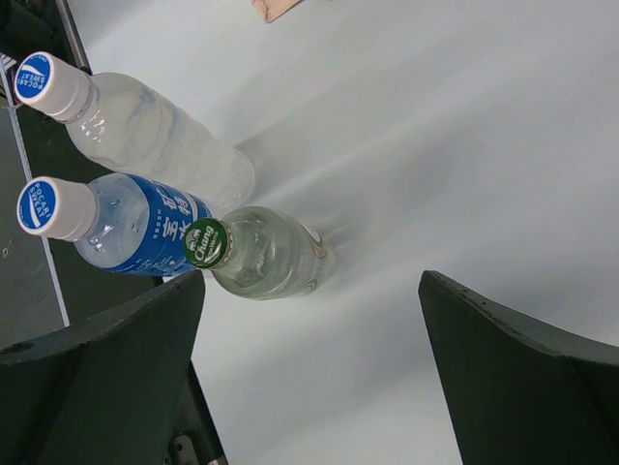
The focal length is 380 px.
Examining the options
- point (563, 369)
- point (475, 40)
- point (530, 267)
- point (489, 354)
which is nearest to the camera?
point (563, 369)

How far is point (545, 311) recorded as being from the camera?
0.29 meters

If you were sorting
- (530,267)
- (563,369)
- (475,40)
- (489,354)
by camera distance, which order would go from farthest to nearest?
(475,40) > (530,267) > (489,354) > (563,369)

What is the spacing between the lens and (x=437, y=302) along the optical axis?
0.426 feet

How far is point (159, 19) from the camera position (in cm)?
45.1

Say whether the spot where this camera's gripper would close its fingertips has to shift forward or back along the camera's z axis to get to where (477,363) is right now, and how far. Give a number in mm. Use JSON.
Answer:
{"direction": "back", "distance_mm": 51}

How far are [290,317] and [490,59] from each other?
29.4 cm

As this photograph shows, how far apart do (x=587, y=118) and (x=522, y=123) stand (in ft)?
0.16

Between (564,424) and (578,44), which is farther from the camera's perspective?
(578,44)

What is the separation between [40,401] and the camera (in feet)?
0.20

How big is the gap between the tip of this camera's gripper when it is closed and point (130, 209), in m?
0.13

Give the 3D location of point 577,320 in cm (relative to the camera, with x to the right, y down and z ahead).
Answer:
(20.3, 6.6, 28.7)

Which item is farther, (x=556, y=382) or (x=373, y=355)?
(x=373, y=355)

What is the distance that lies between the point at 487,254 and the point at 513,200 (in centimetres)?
5.0

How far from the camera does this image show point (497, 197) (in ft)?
1.04

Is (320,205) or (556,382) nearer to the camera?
(556,382)

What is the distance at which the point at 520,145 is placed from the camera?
316 mm

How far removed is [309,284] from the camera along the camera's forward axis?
291 millimetres

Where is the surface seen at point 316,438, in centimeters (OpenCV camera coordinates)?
(0.3, 18.0, 33.2)

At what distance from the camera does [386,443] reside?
0.32m

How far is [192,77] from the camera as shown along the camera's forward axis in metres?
0.42

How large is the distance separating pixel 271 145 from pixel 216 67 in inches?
4.73

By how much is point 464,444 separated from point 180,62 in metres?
0.46

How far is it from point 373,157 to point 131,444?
0.30 meters

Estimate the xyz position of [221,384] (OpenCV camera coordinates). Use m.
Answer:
(-0.089, 0.145, 0.365)

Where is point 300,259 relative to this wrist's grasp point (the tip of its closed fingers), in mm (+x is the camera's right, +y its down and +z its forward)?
(-8, 0, 106)

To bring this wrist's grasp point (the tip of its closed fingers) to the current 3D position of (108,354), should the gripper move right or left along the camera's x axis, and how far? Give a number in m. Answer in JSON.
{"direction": "left", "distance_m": 0.043}
